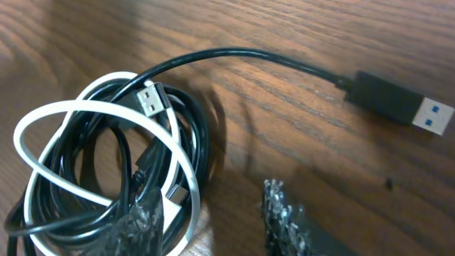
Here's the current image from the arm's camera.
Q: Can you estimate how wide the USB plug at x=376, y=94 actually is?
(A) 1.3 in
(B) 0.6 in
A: B
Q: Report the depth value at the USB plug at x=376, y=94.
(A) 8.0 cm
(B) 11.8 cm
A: B
